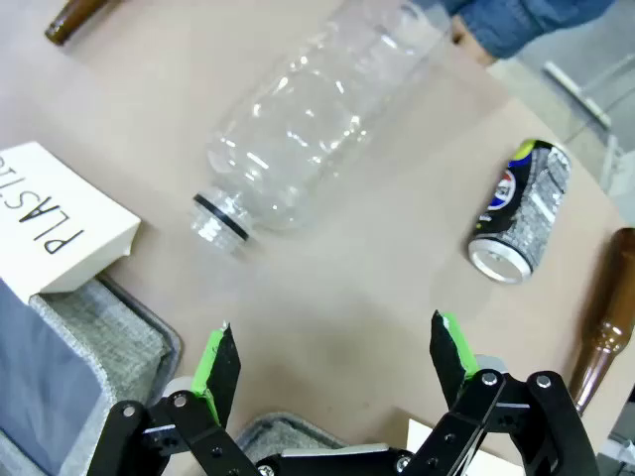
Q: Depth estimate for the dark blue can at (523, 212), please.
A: 23.2 cm
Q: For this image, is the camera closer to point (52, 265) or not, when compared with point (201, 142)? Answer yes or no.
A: yes
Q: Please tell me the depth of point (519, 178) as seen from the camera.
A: 25.0 cm
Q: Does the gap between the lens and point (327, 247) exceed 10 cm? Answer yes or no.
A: yes
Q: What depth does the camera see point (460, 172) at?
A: 27.7 cm
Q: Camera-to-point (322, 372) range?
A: 24.8 cm
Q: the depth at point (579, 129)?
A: 126.0 cm
